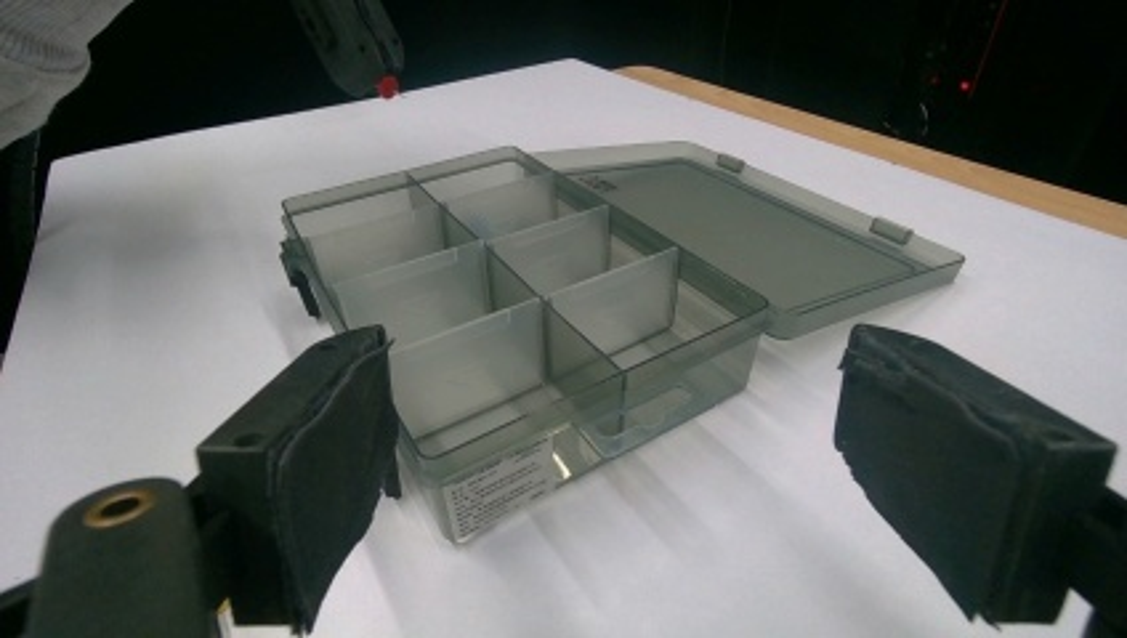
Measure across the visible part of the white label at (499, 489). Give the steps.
Physical span ≈ 3.4 cm
Edge pixels: (449, 514), (552, 463)
Apparent span = √((552 − 449)² + (514 − 463)²) = 115 px
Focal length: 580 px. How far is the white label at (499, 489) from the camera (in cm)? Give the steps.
Distance from the camera = focal length × physical span / apparent span = 580 × 3.4 / 115 = 17.1 cm
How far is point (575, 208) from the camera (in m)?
0.29
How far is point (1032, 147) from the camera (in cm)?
139.0
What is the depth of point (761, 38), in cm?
141.3
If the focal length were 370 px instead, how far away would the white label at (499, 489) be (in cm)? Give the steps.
Distance from the camera = focal length × physical span / apparent span = 370 × 3.4 / 115 = 10.9 cm
